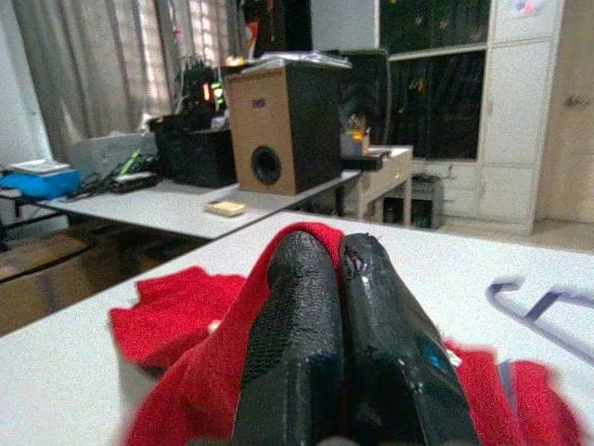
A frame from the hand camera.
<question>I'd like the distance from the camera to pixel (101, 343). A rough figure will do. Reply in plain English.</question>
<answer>42cm or so.</answer>
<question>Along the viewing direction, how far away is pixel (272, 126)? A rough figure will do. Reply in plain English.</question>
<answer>That's 95cm.</answer>
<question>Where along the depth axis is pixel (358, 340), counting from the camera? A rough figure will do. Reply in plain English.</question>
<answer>6cm.</answer>
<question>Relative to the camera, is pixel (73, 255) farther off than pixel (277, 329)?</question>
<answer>yes</answer>
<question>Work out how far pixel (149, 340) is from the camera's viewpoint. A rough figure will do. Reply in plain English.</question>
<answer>It's roughly 41cm from the lens.</answer>
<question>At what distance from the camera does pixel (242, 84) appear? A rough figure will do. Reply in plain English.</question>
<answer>Depth: 97cm.</answer>
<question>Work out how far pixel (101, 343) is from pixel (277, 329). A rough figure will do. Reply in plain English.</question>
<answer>I'd say 43cm.</answer>
